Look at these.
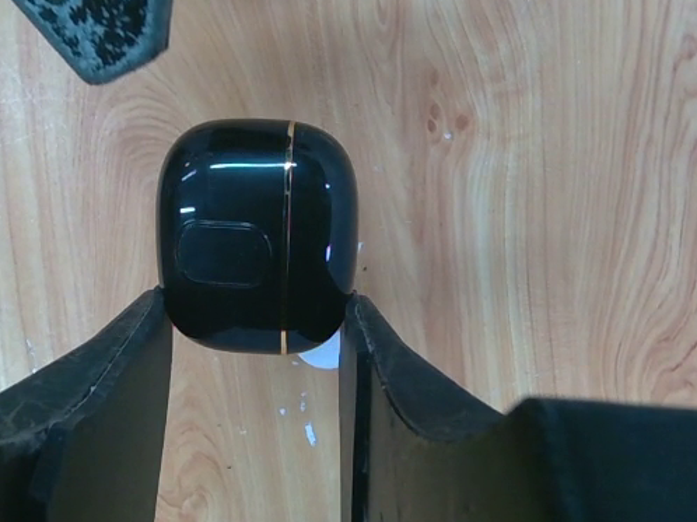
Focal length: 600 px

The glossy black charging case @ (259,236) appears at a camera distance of 12.5 centimetres.
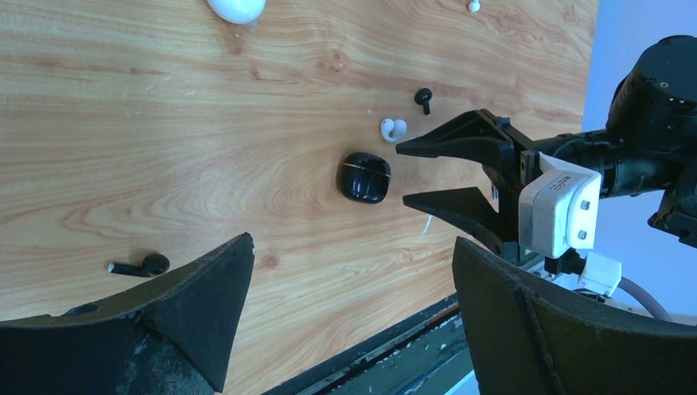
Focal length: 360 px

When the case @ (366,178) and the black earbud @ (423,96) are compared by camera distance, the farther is the black earbud.
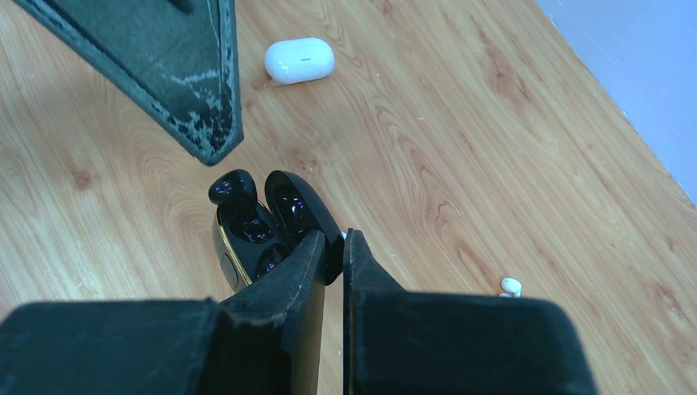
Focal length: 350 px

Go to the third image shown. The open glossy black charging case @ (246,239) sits 13.8 centimetres from the camera.
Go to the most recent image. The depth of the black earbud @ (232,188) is 13.8 centimetres.
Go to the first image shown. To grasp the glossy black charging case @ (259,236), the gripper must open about 4.2 centimetres.
